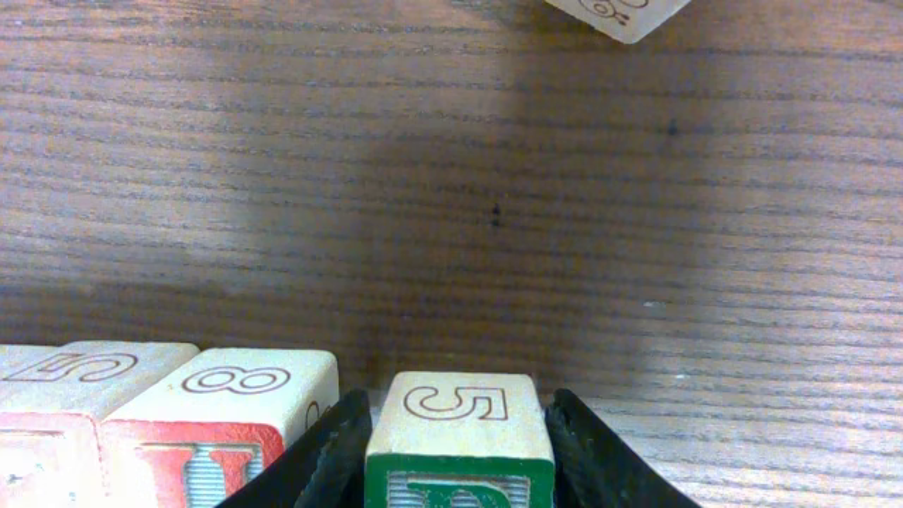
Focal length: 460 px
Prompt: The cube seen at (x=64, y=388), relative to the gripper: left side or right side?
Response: The answer is left.

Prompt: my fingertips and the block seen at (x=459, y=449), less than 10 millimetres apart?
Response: nope

